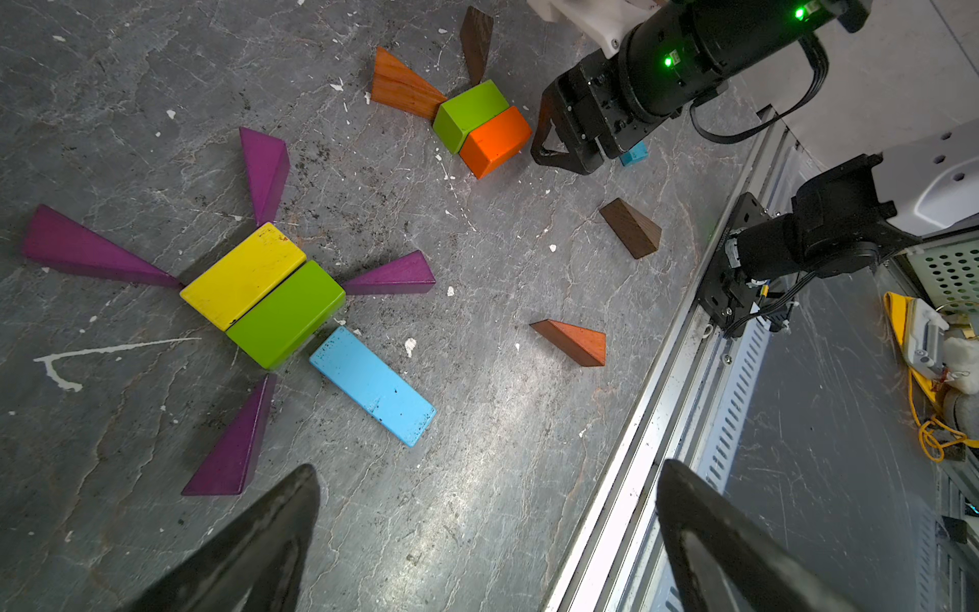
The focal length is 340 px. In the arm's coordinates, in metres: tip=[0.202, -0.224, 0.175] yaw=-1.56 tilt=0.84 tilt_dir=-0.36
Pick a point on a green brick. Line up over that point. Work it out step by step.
Green brick: at (283, 320)
Where the gripper would land: (405, 440)
Offset right in the image ≈ -0.078 m
Offset up in the image ≈ 0.066 m
Image right, in the arm's axes = (cos(yaw), sin(yaw)) = (cos(-1.56), sin(-1.56)) = (0.011, -1.000)
Image up, in the arm's axes = (-sin(yaw), cos(yaw)) = (1.000, 0.011)
Move = offset right * image right + offset up * image up = -0.078 * (0.011, -1.000) + 0.066 * (1.000, 0.011) = (0.065, 0.079) m
New position = tip + move = (0.202, -0.224) + (0.065, 0.079) = (0.267, -0.145) m
Length of the move = sqrt(0.065^2 + 0.079^2) = 0.102 m
Lined up to begin with (within 0.02 m)? 0.102 >= 0.02, so no
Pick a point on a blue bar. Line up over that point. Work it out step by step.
Blue bar: at (344, 360)
Where the gripper would land: (405, 440)
Offset right in the image ≈ -0.042 m
Offset up in the image ≈ 0.047 m
Image right, in the arm's axes = (cos(yaw), sin(yaw)) = (cos(-1.56), sin(-1.56)) = (0.011, -1.000)
Image up, in the arm's axes = (-sin(yaw), cos(yaw)) = (1.000, 0.011)
Move = offset right * image right + offset up * image up = -0.042 * (0.011, -1.000) + 0.047 * (1.000, 0.011) = (0.047, 0.043) m
New position = tip + move = (0.202, -0.224) + (0.047, 0.043) = (0.249, -0.181) m
Length of the move = sqrt(0.047^2 + 0.043^2) = 0.064 m
Lined up to begin with (within 0.02 m)? 0.064 >= 0.02, so no
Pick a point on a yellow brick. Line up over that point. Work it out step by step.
Yellow brick: at (263, 260)
Where the gripper would land: (405, 440)
Offset right in the image ≈ -0.093 m
Offset up in the image ≈ 0.098 m
Image right, in the arm's axes = (cos(yaw), sin(yaw)) = (cos(-1.56), sin(-1.56)) = (0.011, -1.000)
Image up, in the arm's axes = (-sin(yaw), cos(yaw)) = (1.000, 0.011)
Move = offset right * image right + offset up * image up = -0.093 * (0.011, -1.000) + 0.098 * (1.000, 0.011) = (0.097, 0.094) m
New position = tip + move = (0.202, -0.224) + (0.097, 0.094) = (0.299, -0.130) m
Length of the move = sqrt(0.097^2 + 0.094^2) = 0.135 m
Lined up to begin with (within 0.02 m)? 0.135 >= 0.02, so no
